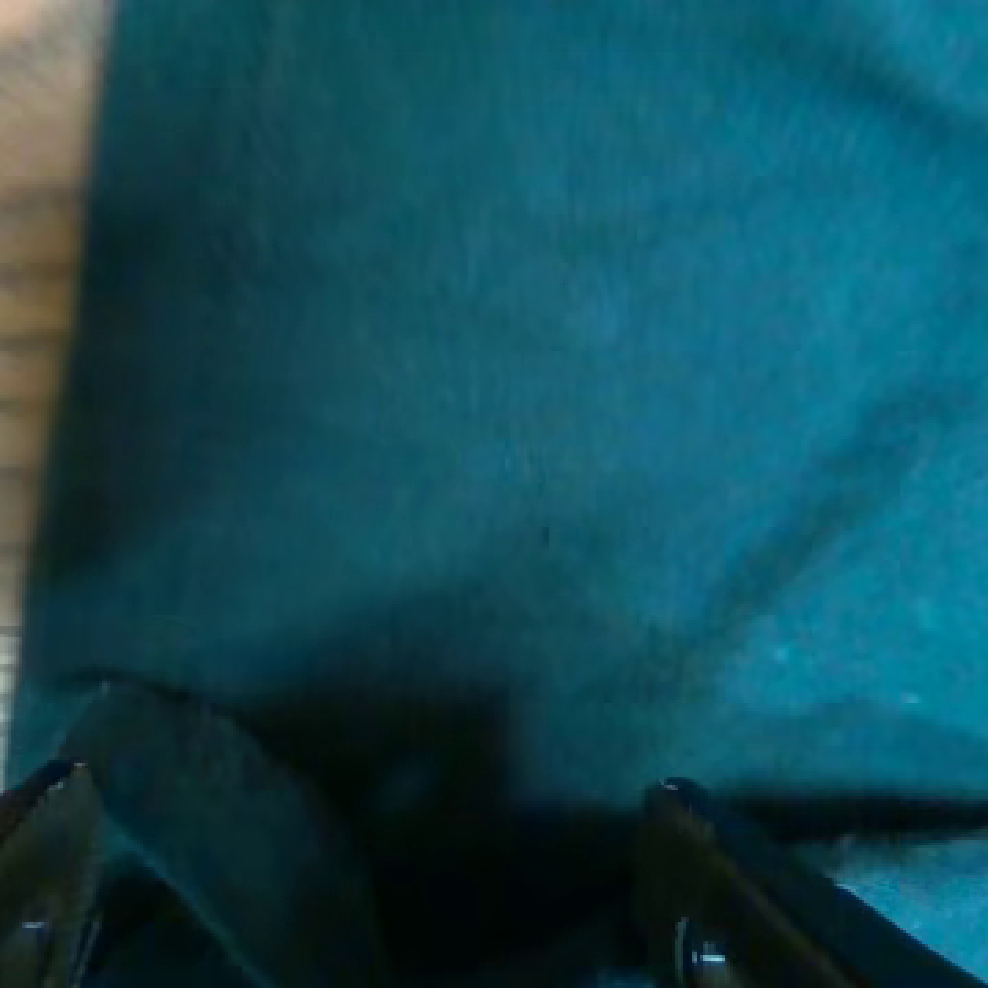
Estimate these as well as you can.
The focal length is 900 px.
the cloth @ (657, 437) depth value: 11.9 centimetres
gripper-frame in-plane end effector move to the cloth: right: 3.8 centimetres and up: 2.7 centimetres
